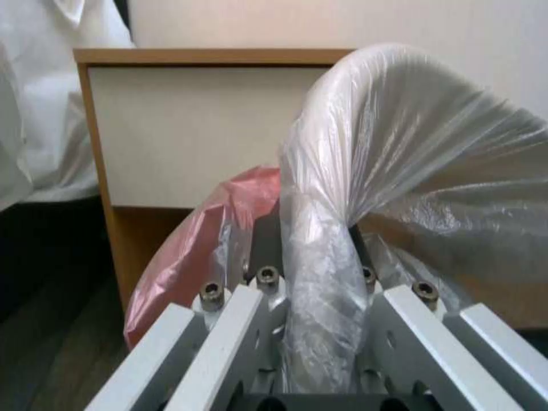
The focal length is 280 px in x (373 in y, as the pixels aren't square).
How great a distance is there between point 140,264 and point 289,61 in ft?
1.146

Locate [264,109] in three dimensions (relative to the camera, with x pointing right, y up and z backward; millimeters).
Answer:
(-12, 89, -345)

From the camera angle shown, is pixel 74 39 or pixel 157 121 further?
pixel 74 39

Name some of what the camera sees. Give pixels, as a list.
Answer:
- bag (411, 142)
- red band (188, 252)

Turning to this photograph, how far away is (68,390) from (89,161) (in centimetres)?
29.4

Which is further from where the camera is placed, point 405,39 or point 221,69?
point 405,39

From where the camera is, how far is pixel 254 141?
35.9cm

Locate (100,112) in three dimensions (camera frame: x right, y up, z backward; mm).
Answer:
(-228, 91, -363)

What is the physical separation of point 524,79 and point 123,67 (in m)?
0.792

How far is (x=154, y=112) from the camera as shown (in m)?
0.357

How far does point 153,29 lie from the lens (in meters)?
0.633

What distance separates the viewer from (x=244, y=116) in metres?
0.350

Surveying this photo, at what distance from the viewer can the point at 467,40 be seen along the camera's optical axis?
1.956 ft

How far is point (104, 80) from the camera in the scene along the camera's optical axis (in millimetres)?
349

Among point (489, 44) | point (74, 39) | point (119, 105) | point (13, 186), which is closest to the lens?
point (13, 186)

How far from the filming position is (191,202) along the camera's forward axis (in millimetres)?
391

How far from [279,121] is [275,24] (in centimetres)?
34.5

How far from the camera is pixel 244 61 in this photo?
0.320 metres
